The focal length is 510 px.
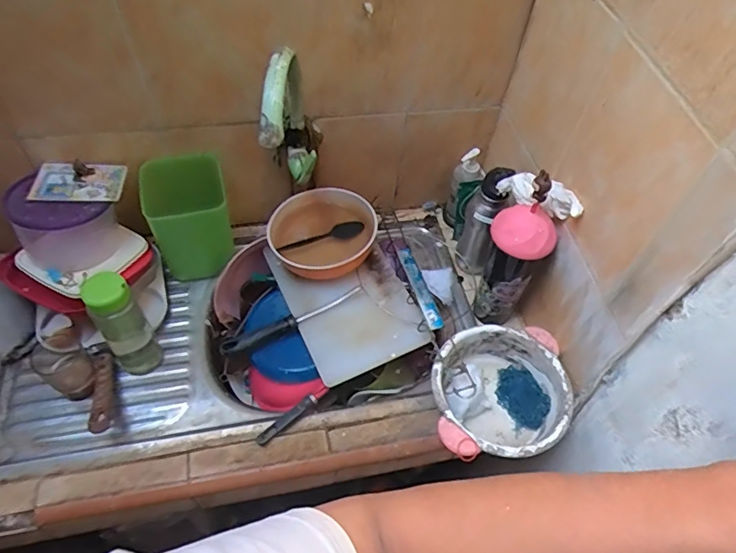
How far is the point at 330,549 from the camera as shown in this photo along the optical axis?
0.300m

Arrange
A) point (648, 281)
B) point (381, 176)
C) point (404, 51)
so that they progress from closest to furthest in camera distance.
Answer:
point (648, 281) < point (404, 51) < point (381, 176)

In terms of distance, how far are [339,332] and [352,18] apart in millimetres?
474

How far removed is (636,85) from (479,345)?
0.435 meters

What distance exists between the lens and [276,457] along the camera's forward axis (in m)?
0.757

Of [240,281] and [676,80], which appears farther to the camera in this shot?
[240,281]

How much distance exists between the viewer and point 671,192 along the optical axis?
546 mm

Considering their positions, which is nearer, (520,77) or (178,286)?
(520,77)

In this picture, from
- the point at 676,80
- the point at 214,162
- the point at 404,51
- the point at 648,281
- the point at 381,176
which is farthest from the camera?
the point at 381,176

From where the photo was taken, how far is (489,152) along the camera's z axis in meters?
1.004

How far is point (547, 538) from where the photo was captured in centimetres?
30.8

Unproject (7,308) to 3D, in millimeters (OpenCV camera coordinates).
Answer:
(-623, 55, 884)

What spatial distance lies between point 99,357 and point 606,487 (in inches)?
31.49

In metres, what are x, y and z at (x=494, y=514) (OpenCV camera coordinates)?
(0.080, 0.150, 0.323)

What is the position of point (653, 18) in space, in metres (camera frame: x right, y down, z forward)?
(0.303, -0.275, 0.544)

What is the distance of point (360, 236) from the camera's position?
0.907 m

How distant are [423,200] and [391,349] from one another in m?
0.382

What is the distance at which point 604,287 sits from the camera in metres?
0.669

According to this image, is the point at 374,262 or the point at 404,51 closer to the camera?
the point at 404,51

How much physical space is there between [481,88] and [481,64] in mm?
39

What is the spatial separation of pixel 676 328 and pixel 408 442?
406 mm

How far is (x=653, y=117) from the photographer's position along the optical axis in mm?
558

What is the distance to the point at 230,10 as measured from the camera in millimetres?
837
